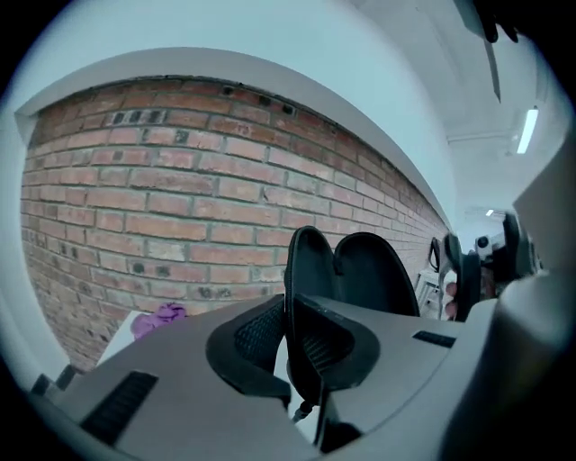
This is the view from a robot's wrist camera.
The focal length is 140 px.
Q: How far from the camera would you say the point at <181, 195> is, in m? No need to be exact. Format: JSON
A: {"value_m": 0.28}
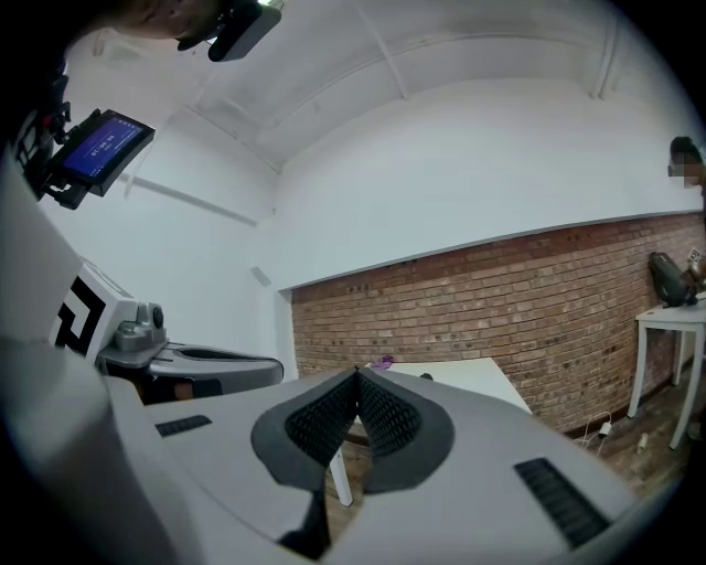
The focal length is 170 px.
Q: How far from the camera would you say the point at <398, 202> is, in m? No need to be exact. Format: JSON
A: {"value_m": 1.05}
